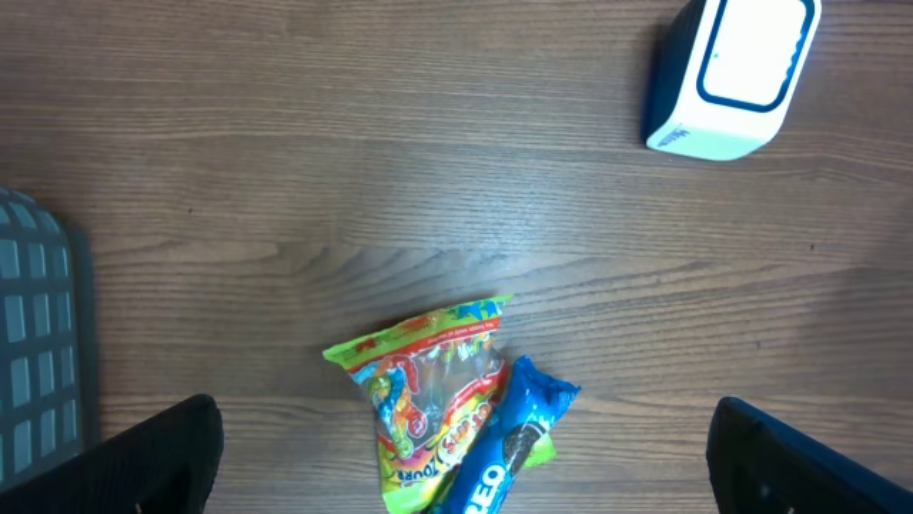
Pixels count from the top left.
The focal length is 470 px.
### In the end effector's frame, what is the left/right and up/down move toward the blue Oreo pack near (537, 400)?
In the end effector's frame, pointing the fingers straight at the blue Oreo pack near (537, 400) calls for a shift of 5.7cm to the right and 17.0cm down.

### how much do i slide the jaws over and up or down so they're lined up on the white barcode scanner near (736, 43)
20.5cm to the right and 6.6cm up to line up with the white barcode scanner near (736, 43).

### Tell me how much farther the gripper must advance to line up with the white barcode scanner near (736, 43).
30.5cm.

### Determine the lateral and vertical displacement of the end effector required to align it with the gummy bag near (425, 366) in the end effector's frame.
The in-plane displacement from the gripper axis to the gummy bag near (425, 366) amounts to 2.3cm to the left and 14.1cm down.

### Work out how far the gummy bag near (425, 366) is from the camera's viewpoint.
Close to 32.9cm.

